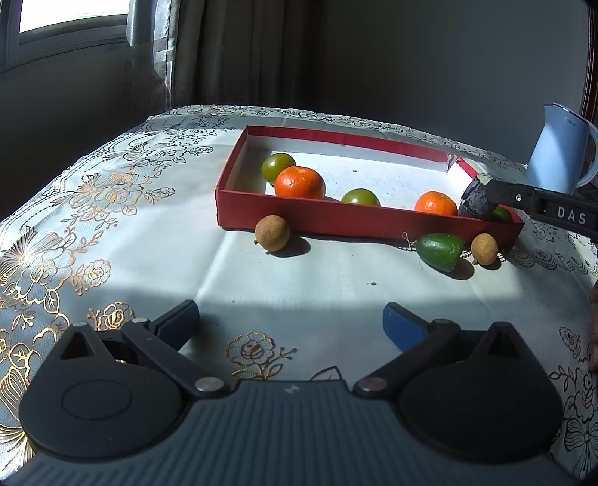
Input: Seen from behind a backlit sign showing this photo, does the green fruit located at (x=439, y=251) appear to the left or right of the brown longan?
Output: left
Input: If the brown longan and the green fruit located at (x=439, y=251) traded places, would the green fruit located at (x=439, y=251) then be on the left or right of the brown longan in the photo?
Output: left
